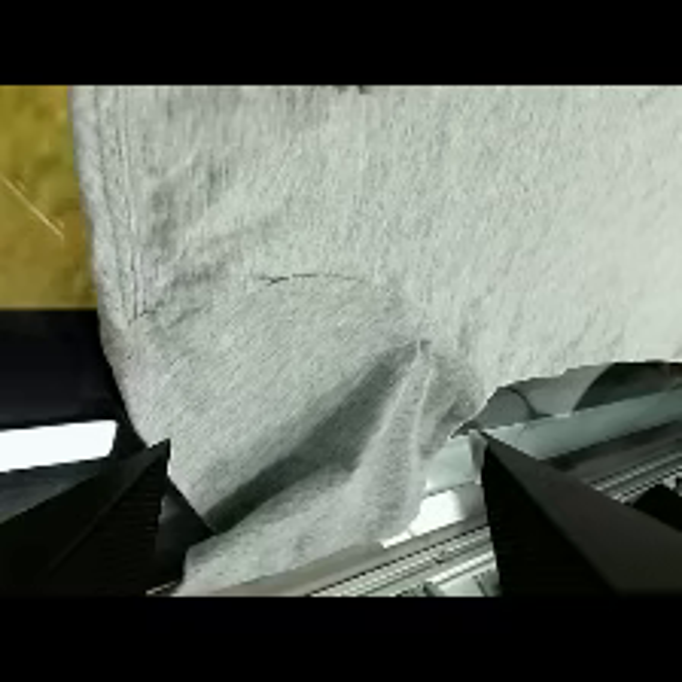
the point at [604, 461] to the point at [98, 363] depth separation: 38 cm
Euclidean the point at [379, 147]–the point at [604, 461]: 46 cm
the point at [242, 467] distance from viewpoint: 29 cm
the point at [464, 135] camera range: 27 cm
d(the point at [172, 546], the point at [117, 153]): 17 cm
